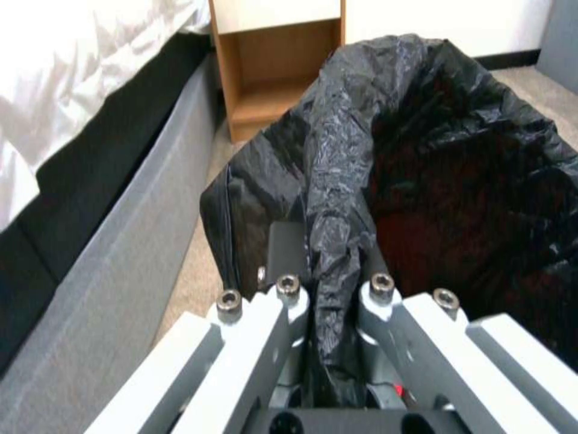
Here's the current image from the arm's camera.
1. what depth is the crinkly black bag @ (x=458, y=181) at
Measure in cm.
19.1
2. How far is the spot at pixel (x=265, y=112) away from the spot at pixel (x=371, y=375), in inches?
38.8
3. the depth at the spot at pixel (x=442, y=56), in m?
0.154
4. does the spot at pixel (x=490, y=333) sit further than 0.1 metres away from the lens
no
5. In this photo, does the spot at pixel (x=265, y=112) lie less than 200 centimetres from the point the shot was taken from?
yes
